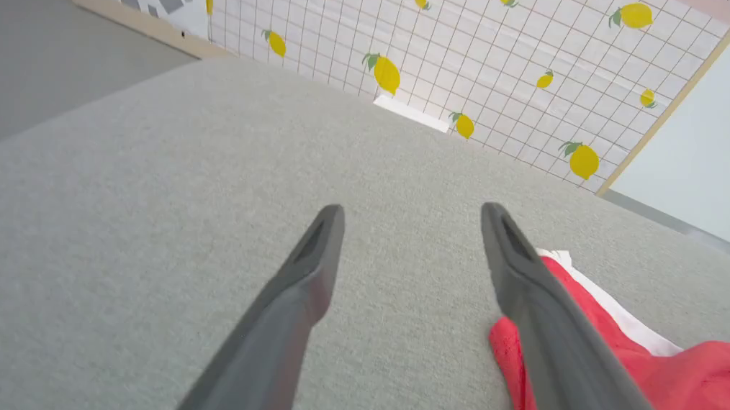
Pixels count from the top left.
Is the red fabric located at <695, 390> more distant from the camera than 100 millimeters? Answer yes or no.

Yes.

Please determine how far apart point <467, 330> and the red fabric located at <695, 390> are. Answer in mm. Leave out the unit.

149

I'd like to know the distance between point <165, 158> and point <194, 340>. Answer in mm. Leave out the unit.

164

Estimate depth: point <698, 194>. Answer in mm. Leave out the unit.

931

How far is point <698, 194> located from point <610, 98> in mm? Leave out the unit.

522

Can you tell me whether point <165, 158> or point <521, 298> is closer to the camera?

point <521, 298>

